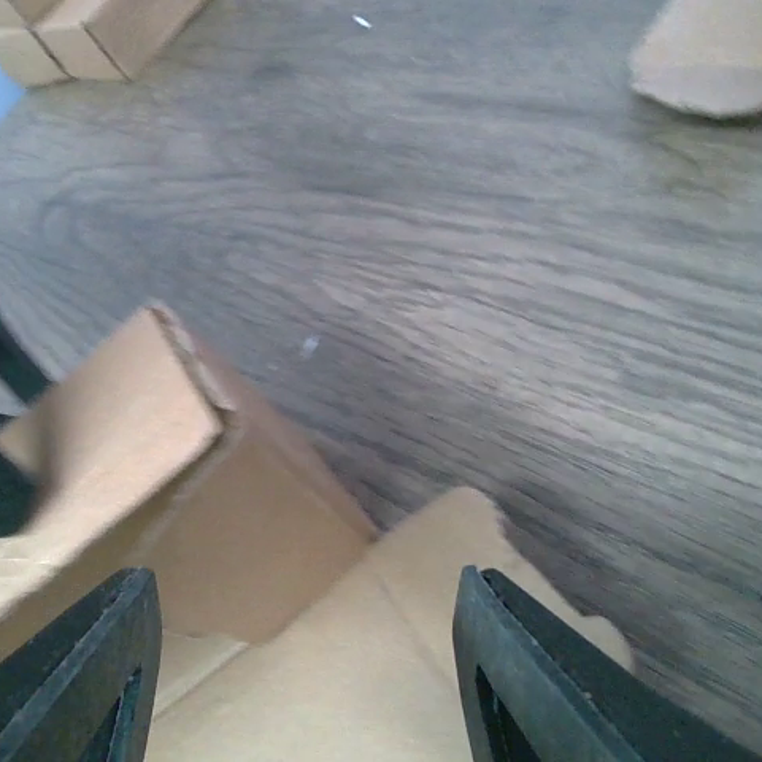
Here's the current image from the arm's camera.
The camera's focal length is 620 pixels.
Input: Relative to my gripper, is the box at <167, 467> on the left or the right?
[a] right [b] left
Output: b
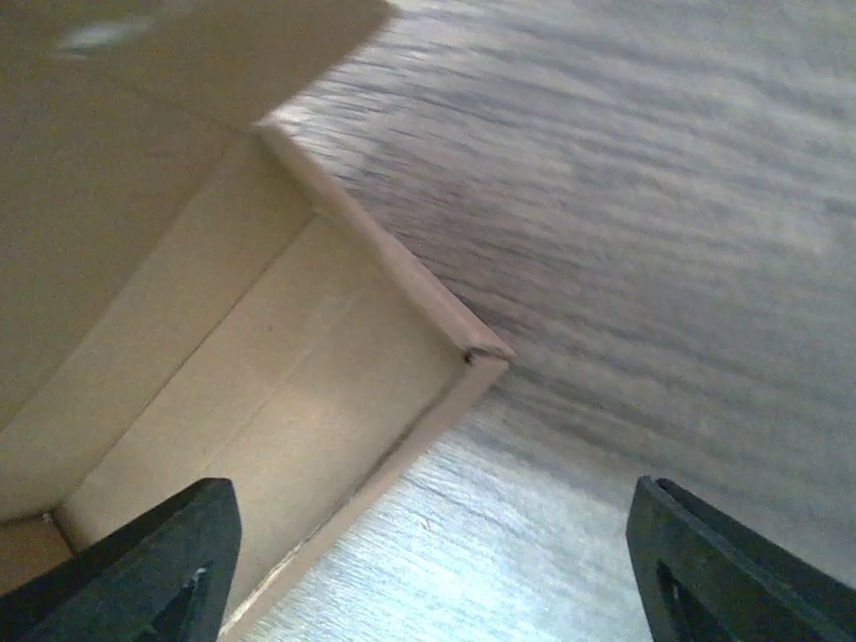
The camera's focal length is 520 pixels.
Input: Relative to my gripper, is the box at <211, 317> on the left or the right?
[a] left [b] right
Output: a
